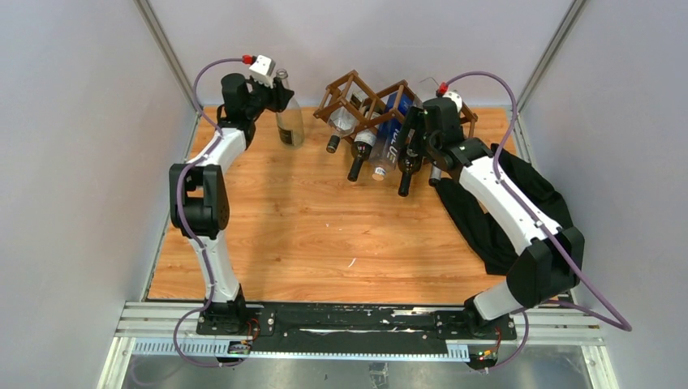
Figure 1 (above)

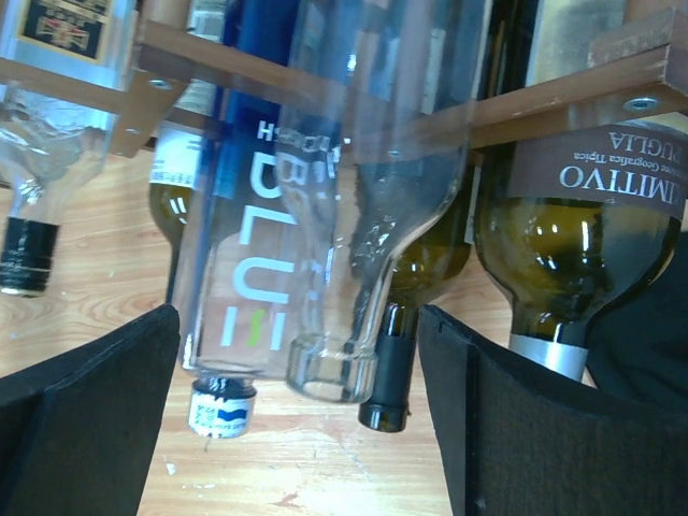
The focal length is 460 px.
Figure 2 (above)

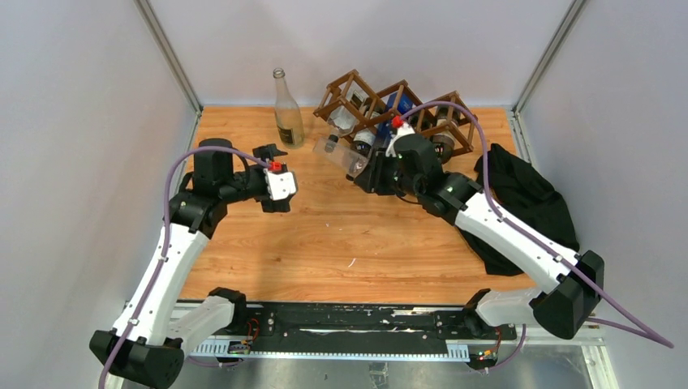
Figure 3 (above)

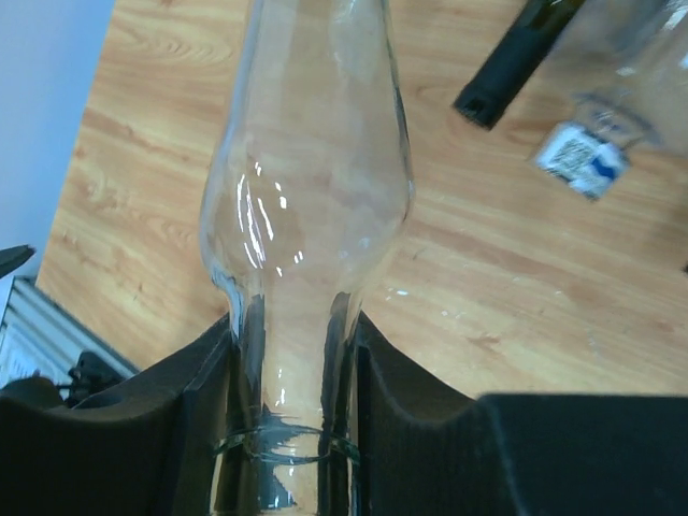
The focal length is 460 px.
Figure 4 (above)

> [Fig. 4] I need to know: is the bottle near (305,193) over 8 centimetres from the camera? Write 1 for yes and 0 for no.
1
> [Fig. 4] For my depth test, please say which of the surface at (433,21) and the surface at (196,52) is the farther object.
the surface at (196,52)
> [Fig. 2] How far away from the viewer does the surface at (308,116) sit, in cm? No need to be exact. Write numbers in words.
fifteen centimetres
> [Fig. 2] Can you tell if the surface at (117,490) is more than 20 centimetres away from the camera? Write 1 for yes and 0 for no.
0
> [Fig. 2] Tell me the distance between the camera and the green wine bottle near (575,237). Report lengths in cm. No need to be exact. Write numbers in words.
seventeen centimetres
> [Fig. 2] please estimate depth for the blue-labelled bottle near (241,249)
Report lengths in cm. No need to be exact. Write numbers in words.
twenty-one centimetres
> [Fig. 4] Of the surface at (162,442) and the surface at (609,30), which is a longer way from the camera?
the surface at (609,30)
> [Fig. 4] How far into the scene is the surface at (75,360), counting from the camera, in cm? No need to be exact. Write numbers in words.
fifty-eight centimetres
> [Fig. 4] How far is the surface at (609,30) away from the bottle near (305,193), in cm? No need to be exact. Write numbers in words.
fifteen centimetres
